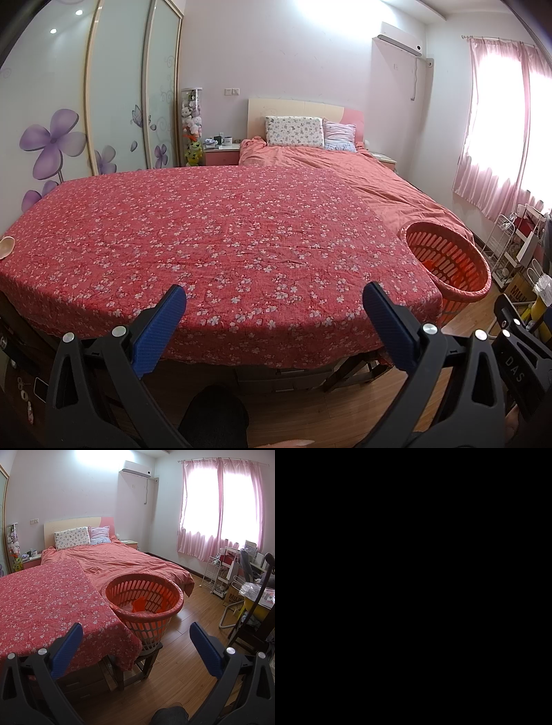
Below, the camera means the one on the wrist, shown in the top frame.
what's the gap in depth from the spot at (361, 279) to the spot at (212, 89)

178.7 centimetres.

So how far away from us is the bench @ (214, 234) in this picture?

35.4 centimetres.

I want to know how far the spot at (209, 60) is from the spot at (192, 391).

294.3 centimetres.

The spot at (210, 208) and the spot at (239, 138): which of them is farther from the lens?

The spot at (239, 138).

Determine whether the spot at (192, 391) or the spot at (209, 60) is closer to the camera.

The spot at (192, 391).

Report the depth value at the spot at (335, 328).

22.9 centimetres.

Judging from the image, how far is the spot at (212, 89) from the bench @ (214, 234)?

245.2 centimetres.

